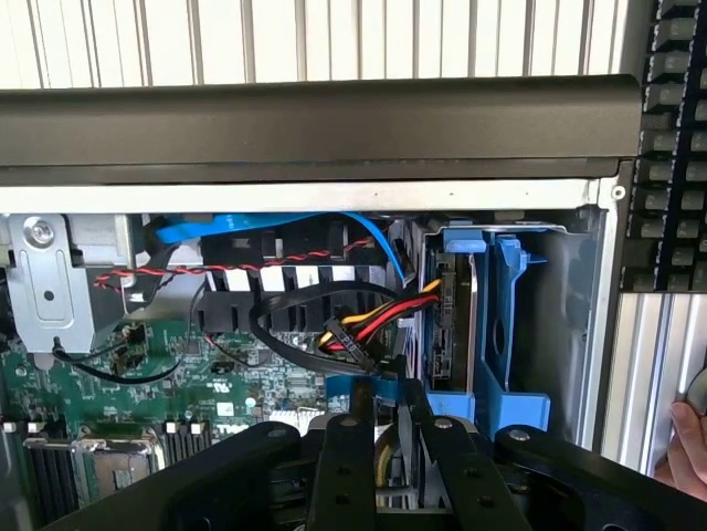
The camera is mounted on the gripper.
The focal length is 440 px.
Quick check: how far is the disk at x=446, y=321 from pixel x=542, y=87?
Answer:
99mm
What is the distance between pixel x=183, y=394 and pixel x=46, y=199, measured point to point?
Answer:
226mm
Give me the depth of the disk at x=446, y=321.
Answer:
191mm
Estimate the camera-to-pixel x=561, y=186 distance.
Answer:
162mm
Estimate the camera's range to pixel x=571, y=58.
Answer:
311mm
